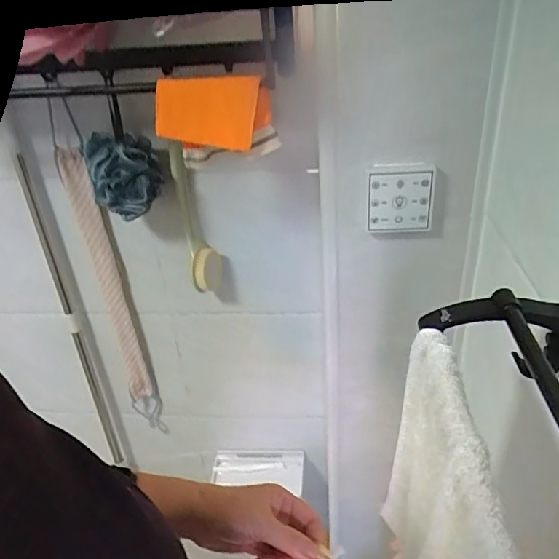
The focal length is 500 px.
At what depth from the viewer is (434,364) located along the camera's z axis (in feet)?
1.322

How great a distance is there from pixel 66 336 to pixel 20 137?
40.0 cm

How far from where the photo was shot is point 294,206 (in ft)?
2.828

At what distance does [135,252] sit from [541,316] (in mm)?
721

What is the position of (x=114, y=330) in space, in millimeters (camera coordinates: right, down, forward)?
(-344, 106, 1053)

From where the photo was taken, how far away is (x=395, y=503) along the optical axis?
57.2cm

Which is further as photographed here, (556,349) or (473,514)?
(556,349)

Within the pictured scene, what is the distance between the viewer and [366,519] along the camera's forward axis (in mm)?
903

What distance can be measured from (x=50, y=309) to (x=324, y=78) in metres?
0.707

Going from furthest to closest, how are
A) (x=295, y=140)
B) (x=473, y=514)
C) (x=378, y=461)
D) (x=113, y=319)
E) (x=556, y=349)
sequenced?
(x=113, y=319)
(x=378, y=461)
(x=295, y=140)
(x=556, y=349)
(x=473, y=514)

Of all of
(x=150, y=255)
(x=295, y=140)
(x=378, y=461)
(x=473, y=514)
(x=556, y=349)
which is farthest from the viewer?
(x=150, y=255)

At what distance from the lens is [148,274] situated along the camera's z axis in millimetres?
970

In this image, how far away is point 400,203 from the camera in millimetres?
636

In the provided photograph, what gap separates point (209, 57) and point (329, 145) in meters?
0.269

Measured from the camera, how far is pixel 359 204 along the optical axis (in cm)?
64.5

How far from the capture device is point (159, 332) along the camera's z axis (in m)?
1.048

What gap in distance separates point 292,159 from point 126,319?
20.06 inches

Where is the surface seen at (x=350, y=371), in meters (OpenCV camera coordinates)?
(0.111, 0.144, 0.787)

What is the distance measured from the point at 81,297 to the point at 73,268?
0.065m

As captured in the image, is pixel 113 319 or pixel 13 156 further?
pixel 113 319

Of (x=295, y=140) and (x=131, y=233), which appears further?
(x=131, y=233)

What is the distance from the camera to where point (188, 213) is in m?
0.899

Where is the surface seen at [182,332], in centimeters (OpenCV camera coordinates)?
(-20.0, 11.0, 104.0)
